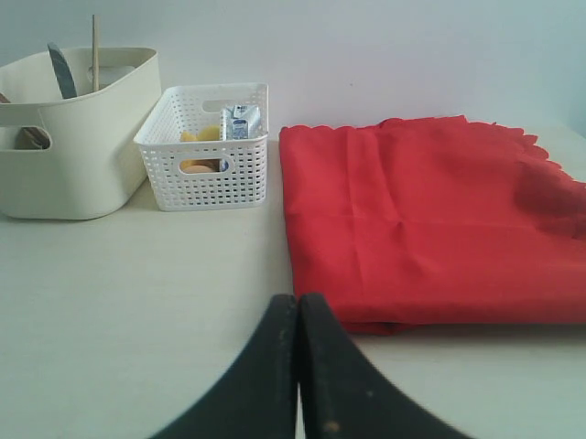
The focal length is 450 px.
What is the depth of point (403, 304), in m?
0.357
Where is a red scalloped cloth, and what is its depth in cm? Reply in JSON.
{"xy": [442, 219], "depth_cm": 47.7}
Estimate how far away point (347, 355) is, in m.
0.085
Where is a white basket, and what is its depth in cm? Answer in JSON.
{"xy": [189, 109], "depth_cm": 67.8}
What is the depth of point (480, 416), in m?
0.299
